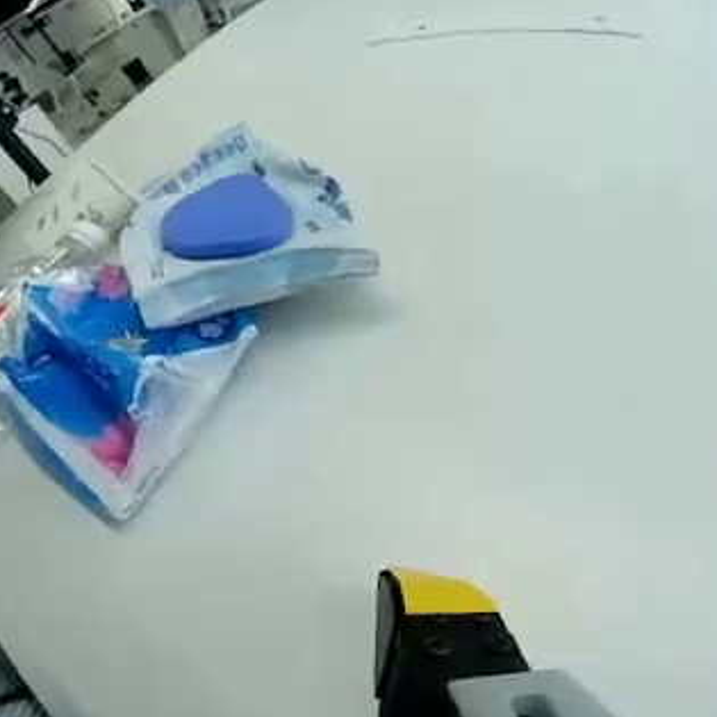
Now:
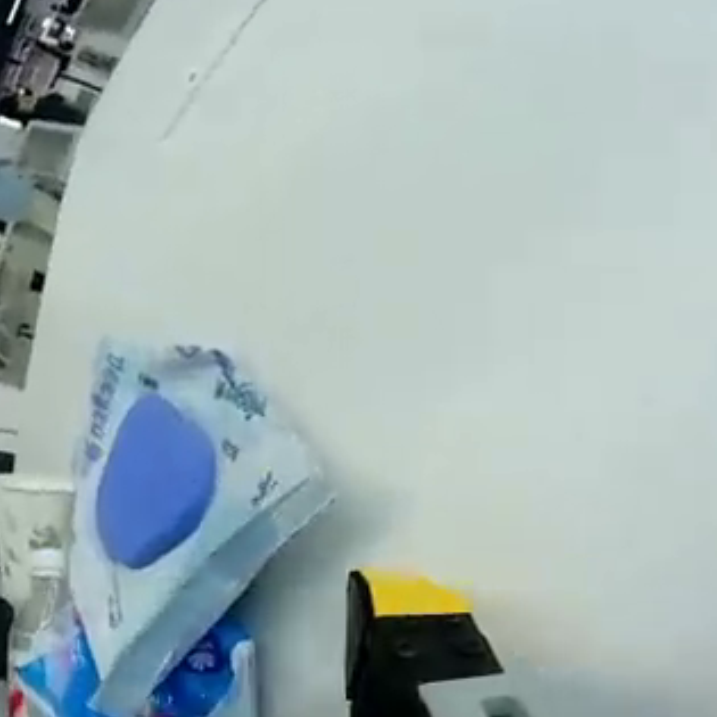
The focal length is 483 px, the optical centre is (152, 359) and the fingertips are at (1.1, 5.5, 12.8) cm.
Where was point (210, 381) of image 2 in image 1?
[314, 192]
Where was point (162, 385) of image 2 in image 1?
[269, 176]
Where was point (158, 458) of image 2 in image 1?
[238, 210]
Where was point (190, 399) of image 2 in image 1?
[291, 193]
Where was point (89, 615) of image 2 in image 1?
[132, 267]
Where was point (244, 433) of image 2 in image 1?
[331, 223]
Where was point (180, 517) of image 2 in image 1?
[244, 242]
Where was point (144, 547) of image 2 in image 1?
[200, 247]
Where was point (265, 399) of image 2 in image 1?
[353, 218]
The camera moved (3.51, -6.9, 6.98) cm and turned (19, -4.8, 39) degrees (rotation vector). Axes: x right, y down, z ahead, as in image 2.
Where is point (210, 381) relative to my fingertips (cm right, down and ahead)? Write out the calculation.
In image 1: (314, 192)
Lens distortion: too large to triangulate
Depth by eye ≈ 21.1 cm
Right of the camera = (x − centre x) × depth / focal length = (210 − 152) × 21.1 / 483 = 2.5 cm
Down from the camera = (y − centre y) × depth / focal length = (381 − 359) × 21.1 / 483 = 1.0 cm
Offset = (right, down, depth) − fingertips = (2.5, 1.0, 21.1) − (1.1, 5.5, 12.8) = (1.4, -4.5, 8.3) cm
Between the fingers? no
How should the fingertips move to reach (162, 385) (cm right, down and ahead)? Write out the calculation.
In image 1: (269, 176)
Lens distortion: too large to triangulate
Depth by eye ≈ 25.2 cm
Right of the camera = (x − centre x) × depth / focal length = (162 − 152) × 25.2 / 483 = 0.5 cm
Down from the camera = (y − centre y) × depth / focal length = (385 − 359) × 25.2 / 483 = 1.4 cm
Offset = (right, down, depth) − fingertips = (0.5, 1.4, 25.2) − (1.1, 5.5, 12.8) = (-0.6, -4.1, 12.4) cm
Between the fingers? no
